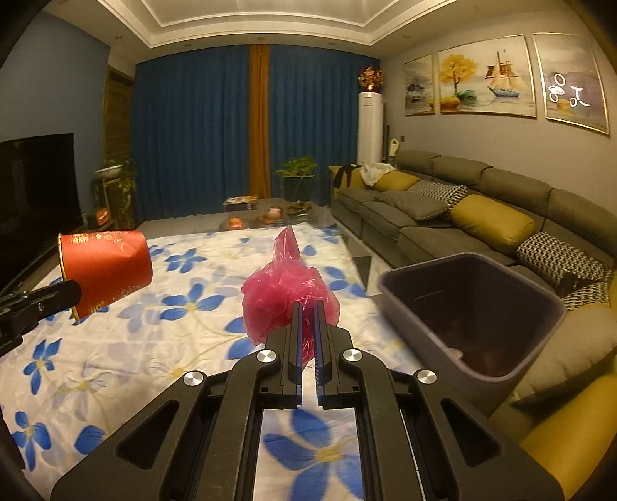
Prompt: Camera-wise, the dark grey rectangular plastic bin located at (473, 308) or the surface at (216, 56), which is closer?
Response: the dark grey rectangular plastic bin located at (473, 308)

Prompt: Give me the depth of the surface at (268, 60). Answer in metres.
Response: around 2.464 metres

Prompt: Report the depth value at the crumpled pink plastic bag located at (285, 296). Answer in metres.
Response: around 0.123 metres

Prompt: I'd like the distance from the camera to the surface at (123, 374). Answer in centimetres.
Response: around 18.8 centimetres

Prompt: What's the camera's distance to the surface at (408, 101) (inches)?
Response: around 95.4 inches

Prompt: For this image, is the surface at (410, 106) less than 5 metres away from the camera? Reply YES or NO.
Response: YES

